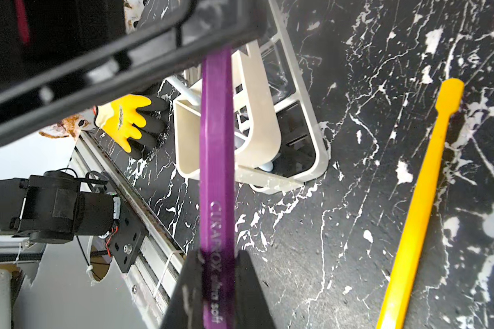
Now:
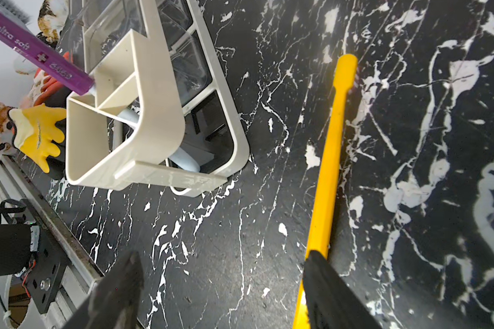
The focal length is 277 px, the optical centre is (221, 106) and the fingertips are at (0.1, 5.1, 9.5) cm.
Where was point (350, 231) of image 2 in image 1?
[443, 249]
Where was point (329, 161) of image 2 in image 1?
[427, 183]
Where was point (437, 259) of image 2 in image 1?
out of view
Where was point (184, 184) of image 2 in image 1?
[264, 183]
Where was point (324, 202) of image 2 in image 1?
[418, 221]
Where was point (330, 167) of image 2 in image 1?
[427, 189]
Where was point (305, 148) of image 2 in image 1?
[396, 163]
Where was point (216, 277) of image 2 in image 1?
[295, 269]
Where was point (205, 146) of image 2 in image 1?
[284, 150]
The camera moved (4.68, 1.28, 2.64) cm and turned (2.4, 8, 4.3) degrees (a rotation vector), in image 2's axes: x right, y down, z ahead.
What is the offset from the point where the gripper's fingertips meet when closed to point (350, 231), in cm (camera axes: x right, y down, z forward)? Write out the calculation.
In image 1: (443, 249)
Lens distortion: small
With the camera's turn undone = (443, 249) rotated by (-2.4, -8, -4.3) degrees = (398, 235)
Disparity in x = 398 - 350 = 48 px
Pixels from centre = 398 - 221 = 177 px
Depth = (focal length · move right - pixels from centre · move ahead) / disparity = (277 · 4.68 - 177 · 2.64) / 48 = (1296.36 - 467.28) / 48 = 829.08 / 48 = 17.3 cm
Right of the camera ≈ 8.2 cm
Down from the camera ≈ 7.4 cm
From the fingertips = (right, down, depth) - fingertips = (8.2, 7.4, 17.3) - (0.1, 5.1, 9.5) = (8.1, 2.3, 7.8) cm
Between the fingers? no
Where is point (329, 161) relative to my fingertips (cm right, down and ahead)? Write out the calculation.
In image 1: (427, 183)
Lens distortion: small
With the camera's turn undone = (427, 183) rotated by (-2.4, -8, -4.3) degrees = (379, 175)
Disparity in x = 379 - 329 = 50 px
Pixels from centre = 379 - 221 = 158 px
Depth = (focal length · move right - pixels from centre · move ahead) / disparity = (277 · 4.68 - 158 · 2.64) / 50 = (1296.36 - 417.12) / 50 = 879.24 / 50 = 17.6 cm
Right of the camera ≈ 6.9 cm
Down from the camera ≈ 3.3 cm
From the fingertips = (right, down, depth) - fingertips = (6.9, 3.3, 17.6) - (0.1, 5.1, 9.5) = (6.8, -1.8, 8.1) cm
Between the fingers? no
